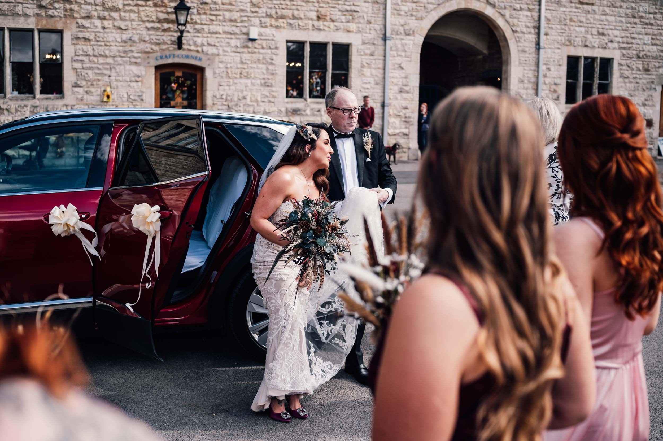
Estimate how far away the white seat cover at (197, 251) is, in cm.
574.2
